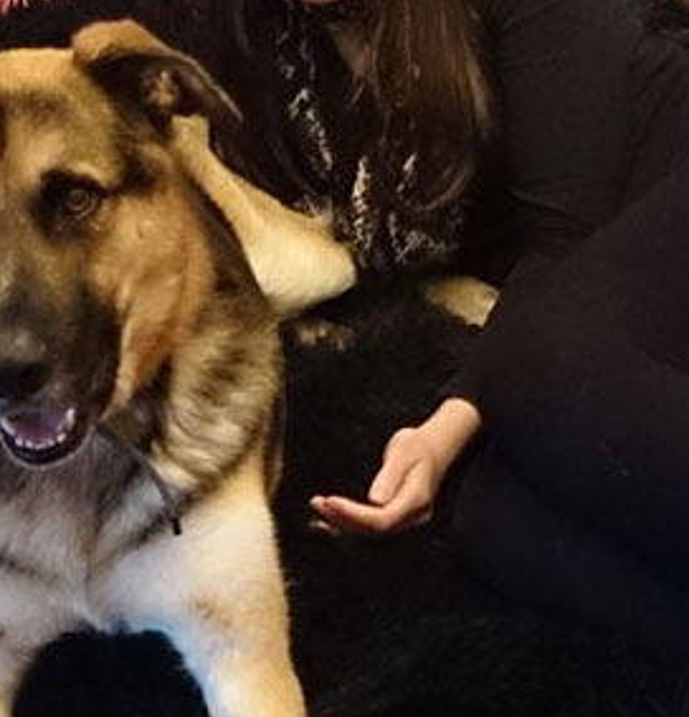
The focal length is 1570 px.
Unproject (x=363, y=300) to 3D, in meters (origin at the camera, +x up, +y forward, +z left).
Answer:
(0.08, 2.09, -0.02)

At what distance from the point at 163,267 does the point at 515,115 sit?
55cm

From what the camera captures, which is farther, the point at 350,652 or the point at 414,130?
the point at 414,130

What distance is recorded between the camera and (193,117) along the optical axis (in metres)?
1.74

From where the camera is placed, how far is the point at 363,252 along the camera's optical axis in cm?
202

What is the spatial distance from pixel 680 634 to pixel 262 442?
0.47 metres

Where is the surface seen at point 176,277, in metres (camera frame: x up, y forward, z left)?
(0.08, 1.54, 0.17)

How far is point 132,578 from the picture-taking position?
4.88 feet

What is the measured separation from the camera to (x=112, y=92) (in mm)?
1528

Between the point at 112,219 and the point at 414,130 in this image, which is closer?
the point at 112,219

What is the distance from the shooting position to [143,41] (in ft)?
4.98

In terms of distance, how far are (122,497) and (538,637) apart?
0.42 metres

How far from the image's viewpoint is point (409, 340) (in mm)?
2006

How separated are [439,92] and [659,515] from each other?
2.04 ft

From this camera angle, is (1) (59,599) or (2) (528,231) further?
(2) (528,231)

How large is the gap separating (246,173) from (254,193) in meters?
0.03

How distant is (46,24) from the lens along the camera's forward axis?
85.1 inches

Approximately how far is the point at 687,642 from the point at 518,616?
16 centimetres

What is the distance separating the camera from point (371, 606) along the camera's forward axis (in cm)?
161

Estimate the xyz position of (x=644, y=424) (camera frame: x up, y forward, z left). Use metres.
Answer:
(-0.06, 1.41, -0.27)

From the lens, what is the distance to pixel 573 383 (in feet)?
4.83
